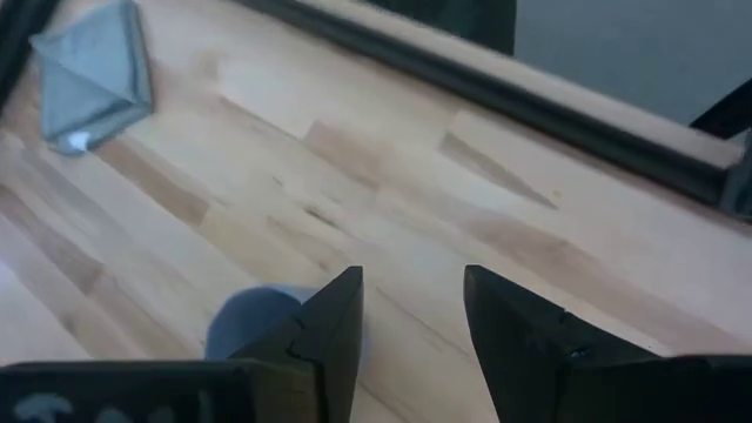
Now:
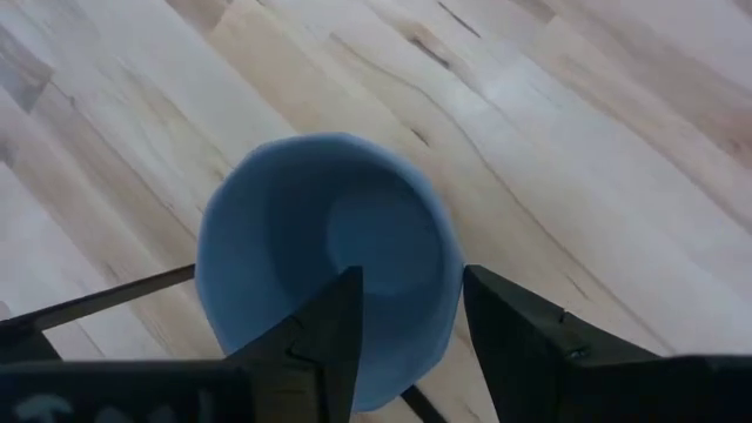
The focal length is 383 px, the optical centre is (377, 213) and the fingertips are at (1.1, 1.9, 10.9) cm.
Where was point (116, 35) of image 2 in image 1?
[142, 237]
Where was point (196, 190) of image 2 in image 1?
[196, 328]
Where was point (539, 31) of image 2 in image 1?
[376, 196]
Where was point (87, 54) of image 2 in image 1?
[124, 251]
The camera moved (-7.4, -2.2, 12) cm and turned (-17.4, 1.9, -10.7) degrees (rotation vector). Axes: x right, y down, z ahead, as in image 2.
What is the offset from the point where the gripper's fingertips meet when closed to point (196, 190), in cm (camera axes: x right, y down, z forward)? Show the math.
Same point in image 1: (196, 328)
Lens distortion: small, but the point shifts too little to triangulate reliably
Depth by eye ≈ 22.4 cm
Right of the camera = (x - centre x) * depth / focal length = (196 - 377) * 22.4 / 383 = -10.6 cm
Down from the camera = (y - centre y) * depth / focal length = (190 - 213) * 22.4 / 383 = -1.3 cm
From the fingertips = (right, down, depth) - fingertips = (-10.6, -1.3, 22.4) - (1.1, 1.9, 10.9) = (-11.7, -3.2, 11.5) cm
Would closing now pinch that exact spot? no
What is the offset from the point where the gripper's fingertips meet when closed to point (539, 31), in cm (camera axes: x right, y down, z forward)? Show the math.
Same point in image 1: (376, 196)
Lens distortion: small
With the camera's turn undone = (376, 196) rotated by (17.4, -1.9, 10.7) degrees = (378, 74)
Shift in x = 378 - 539 = -161 px
Pixels from centre = 378 - 377 = 1 px
Depth = (focal length * move right - pixels from centre * move ahead) / shift = (383 * (-7.4) - 1 * 12) / (-161) = (-2834.2 - 12) / (-161) = -2846.2 / (-161) = 17.7 cm
Right of the camera ≈ 7.6 cm
Down from the camera ≈ -8.5 cm
From the fingertips = (right, down, depth) - fingertips = (7.6, -8.5, 17.7) - (1.1, 1.9, 10.9) = (6.5, -10.4, 6.8) cm
Would closing now pinch that exact spot? no
